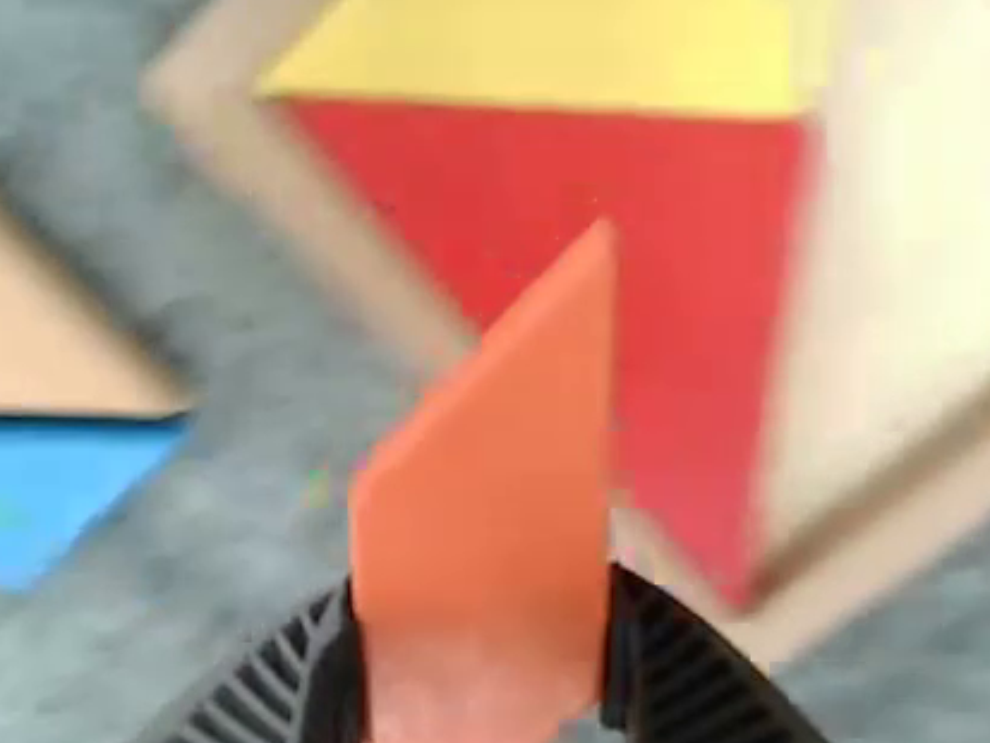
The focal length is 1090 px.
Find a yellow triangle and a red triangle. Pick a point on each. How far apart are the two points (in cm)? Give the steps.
Yellow triangle: at (660, 3), depth ≈ 12.6 cm
Red triangle: at (485, 192), depth ≈ 13.6 cm
Offset in the image plane ≈ 2.8 cm
Depth offset = 13.6 − 12.6 = 1.0 cm
Straight-line distance = √(offset in the image plane² + depth offset²) = √(2.8² + 1.0²) = 3.0 cm
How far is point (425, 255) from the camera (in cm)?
13.9
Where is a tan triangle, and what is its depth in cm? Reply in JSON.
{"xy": [17, 336], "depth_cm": 14.2}
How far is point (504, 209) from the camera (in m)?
0.14
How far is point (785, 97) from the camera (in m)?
0.13
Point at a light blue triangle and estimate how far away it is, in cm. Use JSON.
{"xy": [5, 492], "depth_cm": 15.1}
